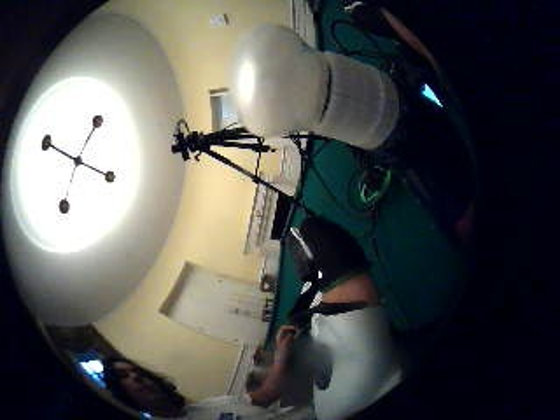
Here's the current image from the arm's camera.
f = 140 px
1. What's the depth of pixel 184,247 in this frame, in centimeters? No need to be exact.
330cm.
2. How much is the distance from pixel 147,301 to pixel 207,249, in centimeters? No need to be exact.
198cm.
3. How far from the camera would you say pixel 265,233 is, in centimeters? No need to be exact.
312cm.
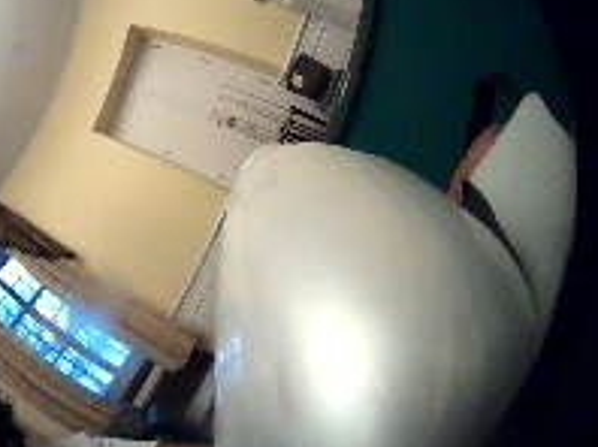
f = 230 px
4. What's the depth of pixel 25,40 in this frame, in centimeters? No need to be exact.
77cm.
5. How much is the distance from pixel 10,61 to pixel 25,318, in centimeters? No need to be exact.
324cm.
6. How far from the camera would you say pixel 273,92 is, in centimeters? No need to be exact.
249cm.
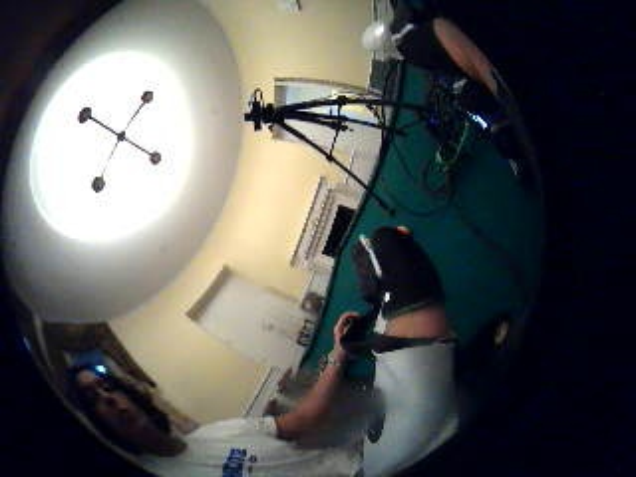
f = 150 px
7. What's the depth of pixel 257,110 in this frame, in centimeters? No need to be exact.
56cm.
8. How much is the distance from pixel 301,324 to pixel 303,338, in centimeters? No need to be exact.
35cm.
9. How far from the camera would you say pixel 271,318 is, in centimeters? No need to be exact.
286cm.
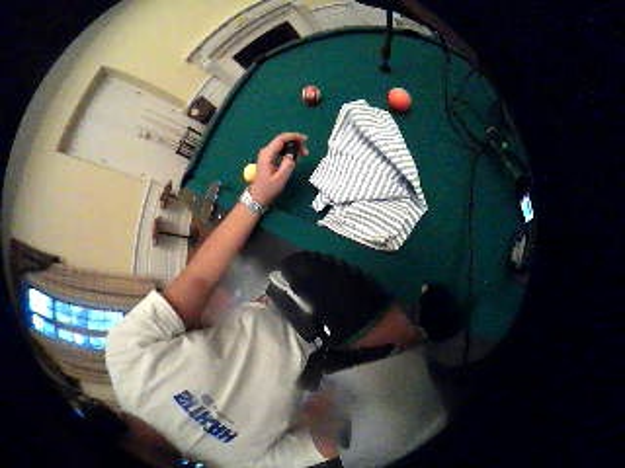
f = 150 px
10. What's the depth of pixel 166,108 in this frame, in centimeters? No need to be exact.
178cm.
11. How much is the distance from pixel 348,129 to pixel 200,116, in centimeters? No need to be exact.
272cm.
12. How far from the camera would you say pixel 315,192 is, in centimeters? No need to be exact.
34cm.
